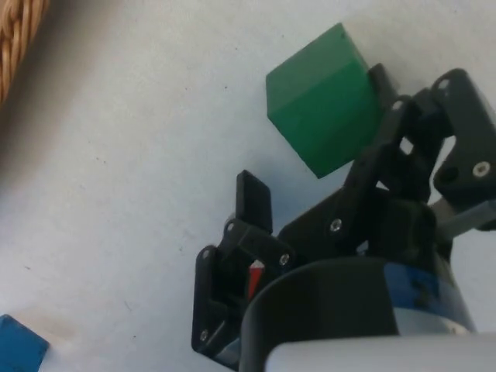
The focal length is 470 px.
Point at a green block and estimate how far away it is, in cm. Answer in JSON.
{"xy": [322, 101], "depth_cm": 22.4}
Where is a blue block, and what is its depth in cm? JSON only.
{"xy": [23, 349], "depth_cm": 40.5}
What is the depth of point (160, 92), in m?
0.278
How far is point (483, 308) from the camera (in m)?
0.392
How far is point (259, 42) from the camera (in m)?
0.259
